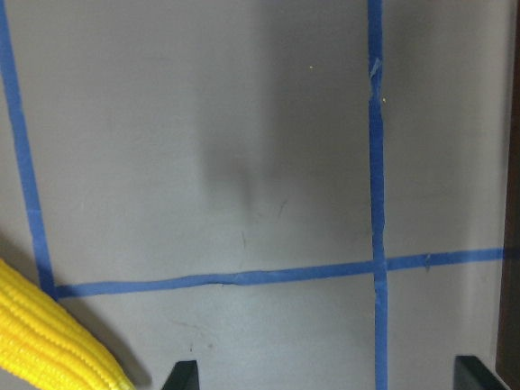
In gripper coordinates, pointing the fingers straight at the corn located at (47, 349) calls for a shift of 17.0 cm to the left and 3.9 cm down.
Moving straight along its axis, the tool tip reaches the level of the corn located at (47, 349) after 10.3 cm.
